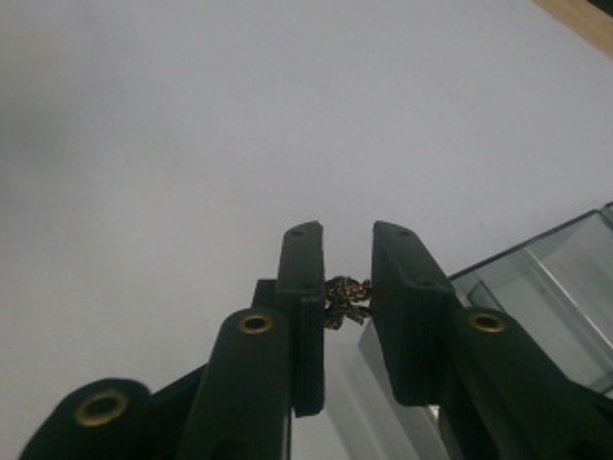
From the lens, the point at <303, 52> is about 313 mm away.
From the lens, the box at <558, 273> is about 217 mm away.
From the lens, the point at <361, 437> is about 170 mm away.
From the lens, the point at <594, 77> is about 328 mm away.
From the lens, the point at <372, 393> is about 180 mm away.
From the lens, the point at <169, 102> is about 270 mm away.
The image puts the point at <115, 303> at a depth of 191 mm.
The distance separating the box at <558, 273> and the point at <594, 77> is roughly 205 mm.
